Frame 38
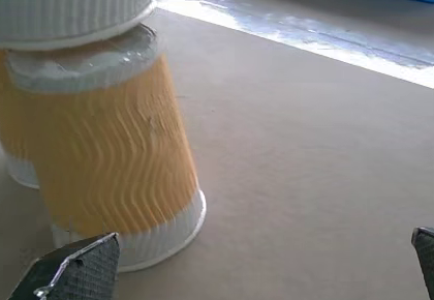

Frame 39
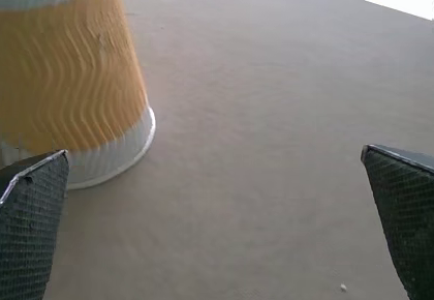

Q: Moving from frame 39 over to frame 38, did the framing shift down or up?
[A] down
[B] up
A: [B] up
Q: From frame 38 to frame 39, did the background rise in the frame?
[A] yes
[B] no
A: [A] yes
